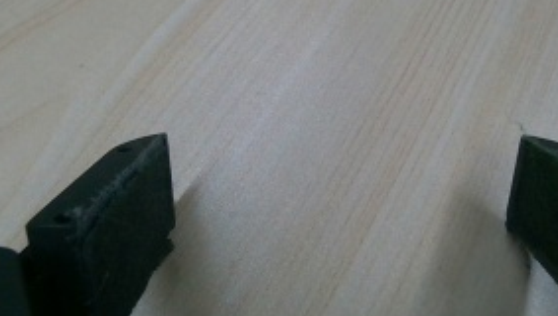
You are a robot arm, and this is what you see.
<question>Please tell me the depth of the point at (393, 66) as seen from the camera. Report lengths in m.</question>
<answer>0.122 m</answer>
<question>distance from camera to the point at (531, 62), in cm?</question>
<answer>12.0 cm</answer>
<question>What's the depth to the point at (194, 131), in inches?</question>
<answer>4.6 in</answer>
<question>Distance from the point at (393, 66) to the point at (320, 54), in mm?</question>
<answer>22 mm</answer>
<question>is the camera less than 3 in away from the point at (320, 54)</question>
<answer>No</answer>
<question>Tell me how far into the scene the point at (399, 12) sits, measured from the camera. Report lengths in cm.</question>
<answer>13.0 cm</answer>
